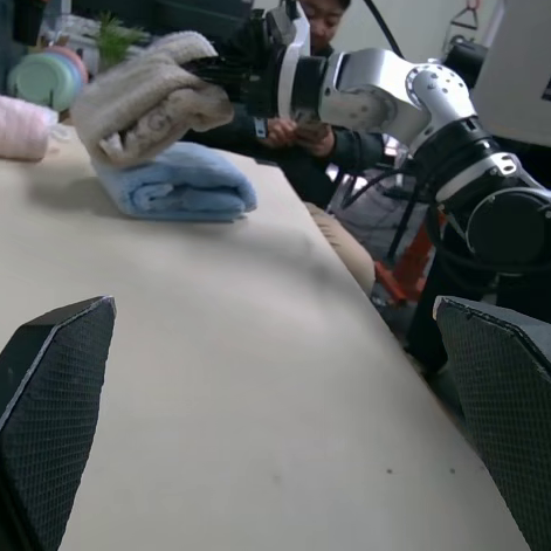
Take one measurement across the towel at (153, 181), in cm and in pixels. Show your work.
True size ~ 14.9 cm
Edges: (101, 181), (248, 181)
Apparent size = 248 - 101 = 147 px
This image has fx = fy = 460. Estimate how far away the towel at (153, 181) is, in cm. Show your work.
Depth = focal length * true size / apparent size = 460 * 14.9 / 147 = 46.6 cm
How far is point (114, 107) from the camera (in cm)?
40.0
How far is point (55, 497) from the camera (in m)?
0.069
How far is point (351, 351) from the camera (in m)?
0.316
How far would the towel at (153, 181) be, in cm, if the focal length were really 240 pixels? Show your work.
Depth = focal length * true size / apparent size = 240 * 14.9 / 147 = 24.3 cm
